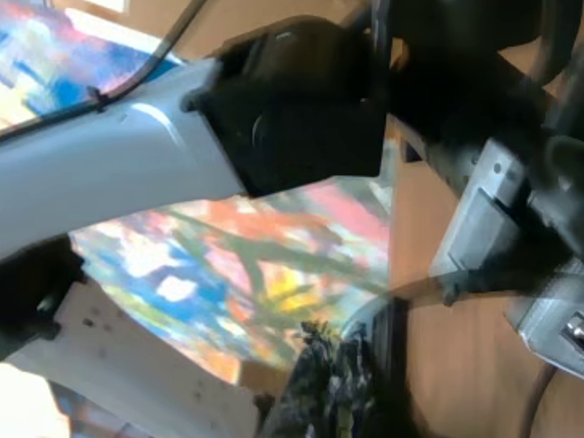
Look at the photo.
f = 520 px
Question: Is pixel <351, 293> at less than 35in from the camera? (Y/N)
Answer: N

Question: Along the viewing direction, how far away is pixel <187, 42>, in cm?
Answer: 81.8cm

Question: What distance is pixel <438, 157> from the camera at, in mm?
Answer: 221mm

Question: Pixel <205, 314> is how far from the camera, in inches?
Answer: 60.4in

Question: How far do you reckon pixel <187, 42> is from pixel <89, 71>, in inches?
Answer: 8.0in

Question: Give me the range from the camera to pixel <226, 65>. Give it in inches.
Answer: 10.1in

